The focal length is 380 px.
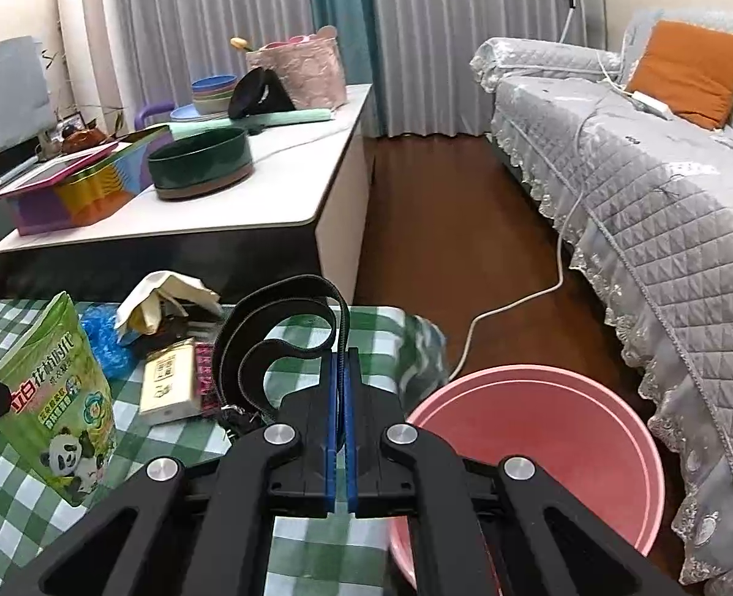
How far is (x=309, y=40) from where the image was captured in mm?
702

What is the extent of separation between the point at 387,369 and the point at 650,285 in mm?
503

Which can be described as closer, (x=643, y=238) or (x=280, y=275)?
(x=280, y=275)

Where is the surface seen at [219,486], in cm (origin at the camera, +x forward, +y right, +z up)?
(6.1, -2.7, -3.6)

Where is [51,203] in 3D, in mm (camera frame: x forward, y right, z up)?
(372, -434, 123)

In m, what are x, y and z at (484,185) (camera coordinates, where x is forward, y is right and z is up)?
(1.424, 0.482, 0.447)

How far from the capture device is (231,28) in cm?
163.6

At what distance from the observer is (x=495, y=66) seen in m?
1.285

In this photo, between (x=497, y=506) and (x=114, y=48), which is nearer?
(x=497, y=506)

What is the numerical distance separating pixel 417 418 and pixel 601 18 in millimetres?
2380

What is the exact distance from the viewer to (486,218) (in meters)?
1.204

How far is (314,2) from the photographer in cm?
153.8

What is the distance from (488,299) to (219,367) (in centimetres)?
83.6

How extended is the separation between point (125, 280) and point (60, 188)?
0.538 ft

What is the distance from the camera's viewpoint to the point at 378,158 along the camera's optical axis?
1765 millimetres

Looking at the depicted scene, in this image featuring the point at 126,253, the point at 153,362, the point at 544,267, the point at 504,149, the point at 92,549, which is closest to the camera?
the point at 92,549

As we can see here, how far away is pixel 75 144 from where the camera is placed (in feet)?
1.471

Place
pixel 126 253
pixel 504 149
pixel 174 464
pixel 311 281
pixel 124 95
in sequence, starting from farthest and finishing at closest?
1. pixel 124 95
2. pixel 504 149
3. pixel 126 253
4. pixel 311 281
5. pixel 174 464

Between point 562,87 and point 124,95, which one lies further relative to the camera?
point 124,95

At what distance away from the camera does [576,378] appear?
0.322 metres

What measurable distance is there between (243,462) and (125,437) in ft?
0.929

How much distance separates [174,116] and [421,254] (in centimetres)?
77.0

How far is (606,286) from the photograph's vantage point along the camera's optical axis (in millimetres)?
665
